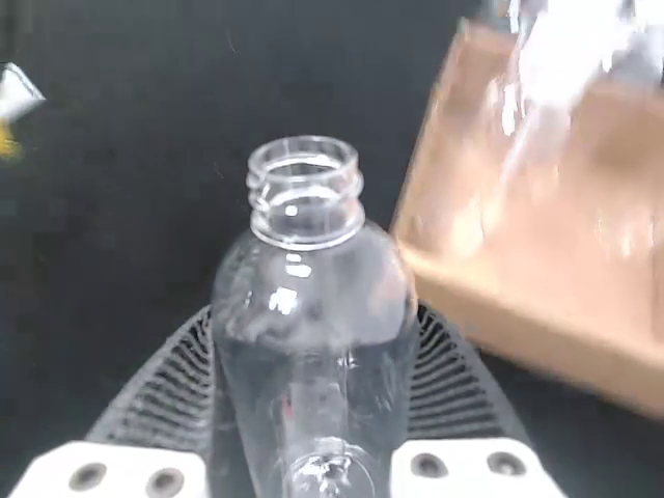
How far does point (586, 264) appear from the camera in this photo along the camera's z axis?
254 millimetres

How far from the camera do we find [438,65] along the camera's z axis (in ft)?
1.036

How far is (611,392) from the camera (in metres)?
0.225

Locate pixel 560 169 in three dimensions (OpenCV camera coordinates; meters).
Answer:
(0.138, -0.044, 0.279)

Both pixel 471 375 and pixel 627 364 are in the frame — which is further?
pixel 627 364

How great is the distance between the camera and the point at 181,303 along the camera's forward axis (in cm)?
22.9

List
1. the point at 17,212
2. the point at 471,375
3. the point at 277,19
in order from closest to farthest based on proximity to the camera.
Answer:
the point at 471,375 → the point at 17,212 → the point at 277,19

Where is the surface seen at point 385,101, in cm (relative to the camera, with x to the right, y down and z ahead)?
(3.7, -9.0, 29.8)

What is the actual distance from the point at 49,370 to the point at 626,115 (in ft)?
1.070

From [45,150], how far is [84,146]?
2.1 centimetres

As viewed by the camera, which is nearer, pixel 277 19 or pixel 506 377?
pixel 506 377

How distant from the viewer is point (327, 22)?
0.325 meters

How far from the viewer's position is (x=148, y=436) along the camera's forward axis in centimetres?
8.4

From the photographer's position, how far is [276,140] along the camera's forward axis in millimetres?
277

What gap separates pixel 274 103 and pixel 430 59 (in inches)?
4.39

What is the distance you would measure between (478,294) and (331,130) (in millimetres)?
136

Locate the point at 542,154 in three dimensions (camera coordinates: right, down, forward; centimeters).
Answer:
(12.7, -5.3, 28.0)

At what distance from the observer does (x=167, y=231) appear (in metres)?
0.246

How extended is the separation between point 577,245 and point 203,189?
0.207 meters

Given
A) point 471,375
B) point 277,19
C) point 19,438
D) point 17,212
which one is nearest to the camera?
point 471,375

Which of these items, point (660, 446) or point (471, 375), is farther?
point (660, 446)

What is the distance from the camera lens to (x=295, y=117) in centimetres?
28.6

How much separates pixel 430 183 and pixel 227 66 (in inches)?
5.80
